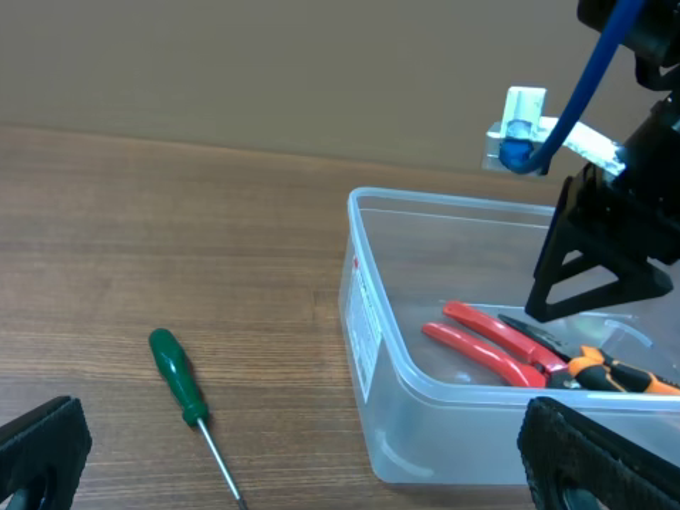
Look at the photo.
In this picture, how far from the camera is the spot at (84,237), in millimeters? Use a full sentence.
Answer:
Seen from the camera, the spot at (84,237) lies at a depth of 380 mm.
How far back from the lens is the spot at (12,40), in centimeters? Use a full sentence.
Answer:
The camera sees the spot at (12,40) at a depth of 47.8 cm.
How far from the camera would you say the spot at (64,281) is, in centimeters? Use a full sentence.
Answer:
In camera coordinates, the spot at (64,281) has a depth of 33.3 cm.
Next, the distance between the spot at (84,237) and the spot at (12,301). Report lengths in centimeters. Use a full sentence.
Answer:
In the real scene, the spot at (84,237) and the spot at (12,301) are separated by 8.7 cm, point to point.
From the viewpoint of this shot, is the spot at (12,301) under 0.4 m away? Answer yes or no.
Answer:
yes
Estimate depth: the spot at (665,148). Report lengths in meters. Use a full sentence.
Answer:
The depth of the spot at (665,148) is 0.249 m.
